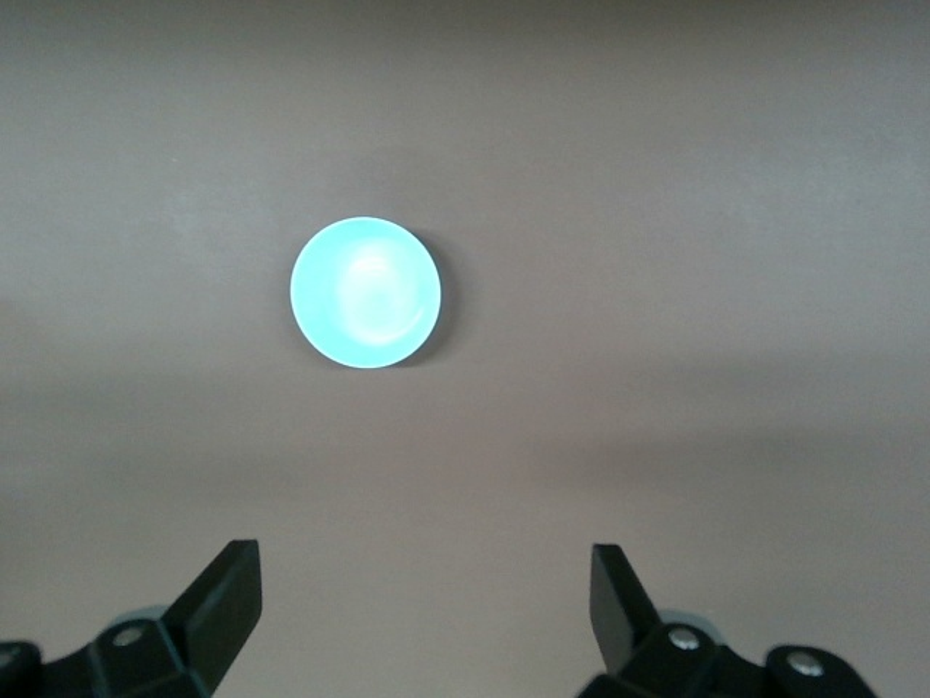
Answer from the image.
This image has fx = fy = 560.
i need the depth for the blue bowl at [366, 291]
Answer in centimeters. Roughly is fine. 48 cm, roughly.
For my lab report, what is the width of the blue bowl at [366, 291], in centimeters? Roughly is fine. Just about 12 cm.
